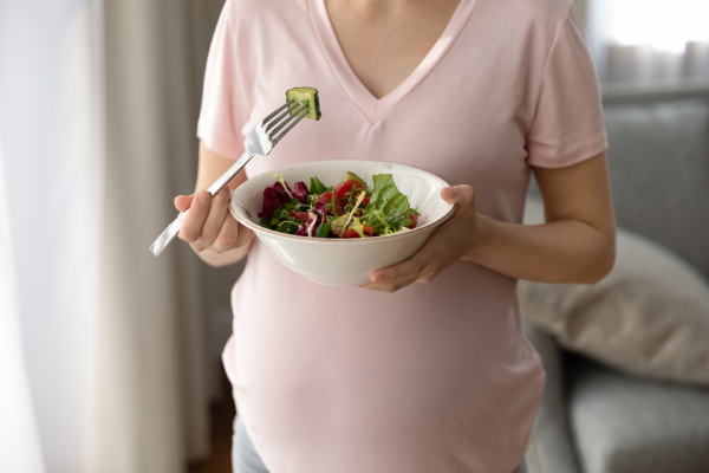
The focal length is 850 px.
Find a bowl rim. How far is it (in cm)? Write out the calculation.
Position in the image: (338, 240)
Endpoints: (229, 209), (456, 207)
Size in the image = √((456 - 229)² + (209 - 207)²) = 227 px
Physical size ≈ 20.0 cm
Depth = focal length · physical size / size in the image = 850 · 20.0 / 227 = 74.9 cm
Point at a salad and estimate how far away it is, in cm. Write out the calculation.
Position in the image: (337, 208)
Endpoints: (262, 207), (420, 214)
Size in the image = √((420 - 262)² + (214 - 207)²) = 158 px
Physical size ≈ 15.3 cm
Depth = focal length · physical size / size in the image = 850 · 15.3 / 158 = 82.3 cm
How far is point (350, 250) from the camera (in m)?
0.727
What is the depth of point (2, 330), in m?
0.975
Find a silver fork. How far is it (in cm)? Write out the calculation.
Position in the image: (253, 148)
Endpoints: (151, 251), (298, 105)
Size in the image = √((298 - 151)² + (251 - 105)²) = 207 px
Physical size ≈ 19.7 cm
Depth = focal length · physical size / size in the image = 850 · 19.7 / 207 = 80.9 cm
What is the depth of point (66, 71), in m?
1.146
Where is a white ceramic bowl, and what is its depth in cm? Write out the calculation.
Position in the image: (345, 251)
Endpoints: (241, 222), (451, 213)
Size in the image = √((451 - 241)² + (222 - 213)²) = 210 px
Physical size ≈ 18.9 cm
Depth = focal length · physical size / size in the image = 850 · 18.9 / 210 = 76.5 cm
